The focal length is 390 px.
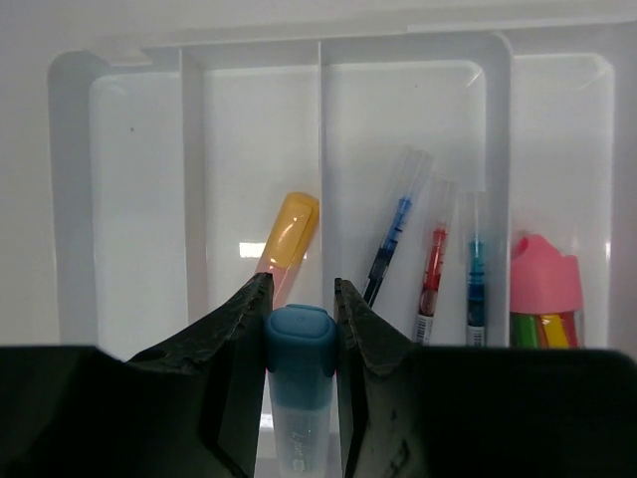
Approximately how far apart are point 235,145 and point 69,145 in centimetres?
10.4

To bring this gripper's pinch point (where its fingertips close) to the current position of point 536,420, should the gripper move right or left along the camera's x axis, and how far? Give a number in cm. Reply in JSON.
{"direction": "right", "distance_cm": 2.3}

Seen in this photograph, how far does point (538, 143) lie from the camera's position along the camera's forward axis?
0.24 metres

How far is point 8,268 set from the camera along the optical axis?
273 millimetres

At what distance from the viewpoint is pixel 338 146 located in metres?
0.25

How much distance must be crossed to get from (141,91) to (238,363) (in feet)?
0.77

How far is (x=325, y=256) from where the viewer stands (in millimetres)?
250

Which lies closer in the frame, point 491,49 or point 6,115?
point 491,49

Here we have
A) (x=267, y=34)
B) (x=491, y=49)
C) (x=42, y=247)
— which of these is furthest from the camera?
(x=42, y=247)

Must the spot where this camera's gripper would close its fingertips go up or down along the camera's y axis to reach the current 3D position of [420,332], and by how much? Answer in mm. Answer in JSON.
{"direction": "down", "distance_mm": 40}

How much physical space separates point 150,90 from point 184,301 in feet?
0.46

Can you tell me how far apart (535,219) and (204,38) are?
24.1 centimetres

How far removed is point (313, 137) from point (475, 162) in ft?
0.34

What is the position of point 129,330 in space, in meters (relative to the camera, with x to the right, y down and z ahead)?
(-0.129, 0.060, 0.267)

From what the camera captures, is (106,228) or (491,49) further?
(106,228)

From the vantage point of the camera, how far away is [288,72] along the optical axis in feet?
0.81

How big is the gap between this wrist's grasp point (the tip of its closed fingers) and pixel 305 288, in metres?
0.10

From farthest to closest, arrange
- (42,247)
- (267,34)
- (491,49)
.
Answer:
(42,247)
(267,34)
(491,49)

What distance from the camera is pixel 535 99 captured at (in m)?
0.24

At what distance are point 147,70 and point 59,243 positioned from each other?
0.405 ft

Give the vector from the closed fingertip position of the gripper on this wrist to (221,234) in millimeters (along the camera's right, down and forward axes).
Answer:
(-58, -22, 108)

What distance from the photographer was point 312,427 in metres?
0.14

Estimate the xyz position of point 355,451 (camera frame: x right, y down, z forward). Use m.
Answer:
(0.007, 0.038, 0.071)

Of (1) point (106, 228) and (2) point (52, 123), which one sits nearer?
(2) point (52, 123)

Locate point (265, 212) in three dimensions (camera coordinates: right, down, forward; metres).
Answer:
(-0.035, -0.019, 0.254)

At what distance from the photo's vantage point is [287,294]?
0.25m

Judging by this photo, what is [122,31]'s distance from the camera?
10.02 inches
